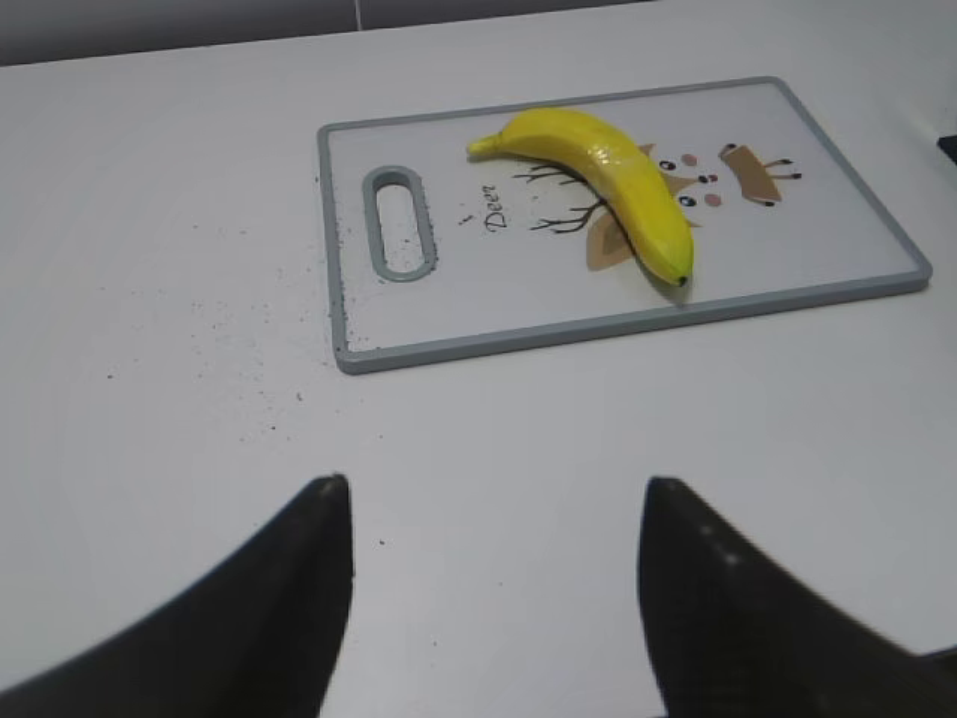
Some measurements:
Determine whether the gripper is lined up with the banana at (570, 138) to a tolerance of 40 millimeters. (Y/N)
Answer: N
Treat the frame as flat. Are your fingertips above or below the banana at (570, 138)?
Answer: below
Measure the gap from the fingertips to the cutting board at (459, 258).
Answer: 13.8 inches
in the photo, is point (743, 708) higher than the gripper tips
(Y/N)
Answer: N
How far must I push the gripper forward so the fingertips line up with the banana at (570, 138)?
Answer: 15.8 inches
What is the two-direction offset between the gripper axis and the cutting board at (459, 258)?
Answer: left 0.7 inches; down 1.6 inches
